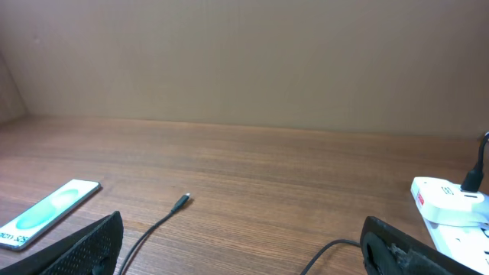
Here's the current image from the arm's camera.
Question: Where does the phone sit relative to the end effector, in its frame, along all three axes?
Answer: left by 0.312 meters, down by 0.194 meters, forward by 0.185 meters

